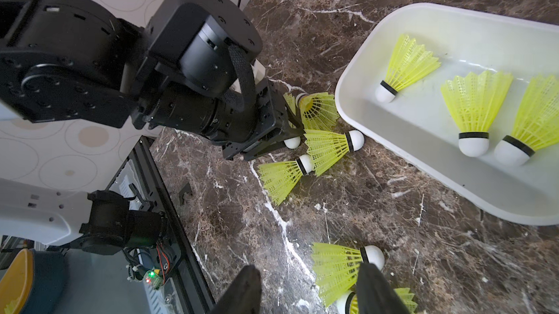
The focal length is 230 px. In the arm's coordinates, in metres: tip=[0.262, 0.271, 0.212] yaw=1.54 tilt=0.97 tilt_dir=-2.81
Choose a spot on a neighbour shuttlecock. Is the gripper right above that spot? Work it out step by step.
Neighbour shuttlecock: pixel (337, 260)
Spot straight below the gripper: (391, 262)
Offset right in the picture ≈ -0.050 m
Offset up in the picture ≈ 0.001 m
Picture right, in the arm's axes = (cos(yaw), sin(yaw)) = (cos(1.54), sin(1.54)) = (0.031, 1.000)
Picture up, in the arm's axes = (-sin(yaw), cos(yaw)) = (-1.000, 0.031)
Move = offset right · picture right + offset up · picture up = -0.050 · (0.031, 1.000) + 0.001 · (-1.000, 0.031) = (-0.003, -0.050) m
New position = tip + move = (0.262, 0.271) + (-0.003, -0.050) = (0.259, 0.221) m
Distance to move = √((-0.003)² + (-0.050)²) = 0.050 m
Lined up (within 0.02 m)? 0.050 ≥ 0.02, so no
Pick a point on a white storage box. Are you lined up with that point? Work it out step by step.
White storage box: pixel (548, 192)
Spot straight below the gripper: (391, 262)
Offset right in the picture ≈ 0.152 m
Offset up in the picture ≈ 0.059 m
Picture right, in the arm's axes = (cos(yaw), sin(yaw)) = (cos(1.54), sin(1.54)) = (0.031, 1.000)
Picture up, in the arm's axes = (-sin(yaw), cos(yaw)) = (-1.000, 0.031)
Move = offset right · picture right + offset up · picture up = 0.152 · (0.031, 1.000) + 0.059 · (-1.000, 0.031) = (-0.054, 0.154) m
New position = tip + move = (0.262, 0.271) + (-0.054, 0.154) = (0.208, 0.425) m
Distance to move = √((-0.054)² + 0.154²) = 0.163 m
Lined up (within 0.02 m)? 0.163 ≥ 0.02, so no
